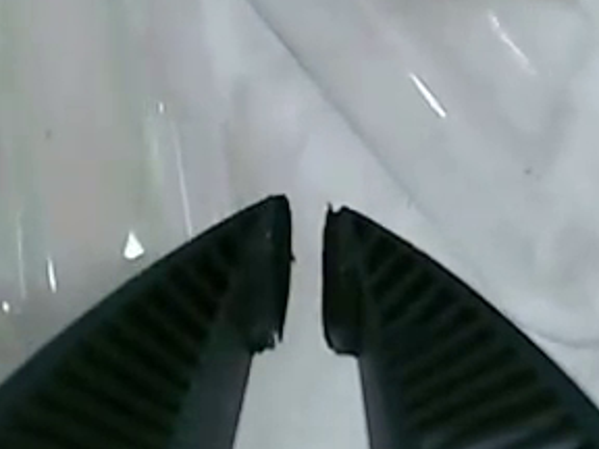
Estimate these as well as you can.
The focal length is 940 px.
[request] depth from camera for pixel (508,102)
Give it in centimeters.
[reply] ~17.3 centimeters
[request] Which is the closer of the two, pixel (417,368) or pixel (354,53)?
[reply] pixel (417,368)
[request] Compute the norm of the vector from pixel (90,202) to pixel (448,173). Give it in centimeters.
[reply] ~6.3 centimeters
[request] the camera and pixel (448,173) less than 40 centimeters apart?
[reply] yes
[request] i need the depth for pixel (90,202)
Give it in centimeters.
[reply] ~16.1 centimeters
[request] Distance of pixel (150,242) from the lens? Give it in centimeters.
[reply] ~16.1 centimeters
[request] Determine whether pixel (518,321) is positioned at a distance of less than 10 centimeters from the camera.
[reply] no
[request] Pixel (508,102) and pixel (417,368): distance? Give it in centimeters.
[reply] ~8.2 centimeters
